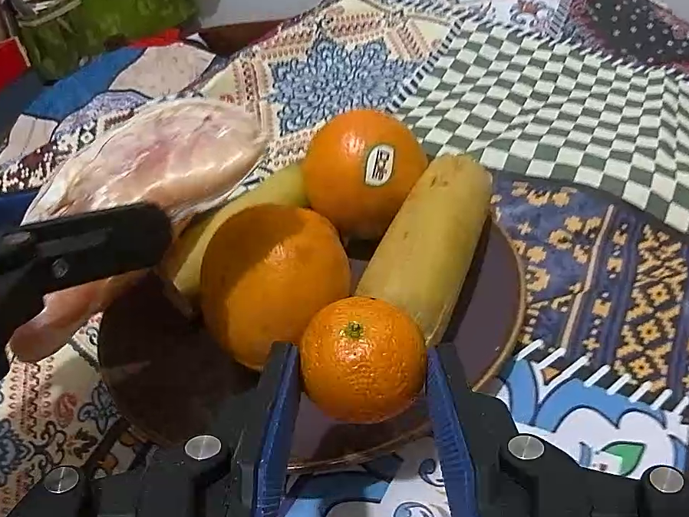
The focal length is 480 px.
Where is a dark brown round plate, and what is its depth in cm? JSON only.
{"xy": [165, 373], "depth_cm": 18.8}
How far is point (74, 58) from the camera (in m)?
1.337
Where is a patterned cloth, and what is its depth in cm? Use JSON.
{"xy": [647, 187], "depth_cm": 23.2}
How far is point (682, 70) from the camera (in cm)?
33.0
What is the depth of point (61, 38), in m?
1.284
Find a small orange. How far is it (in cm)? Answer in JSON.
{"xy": [361, 349], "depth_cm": 11.0}
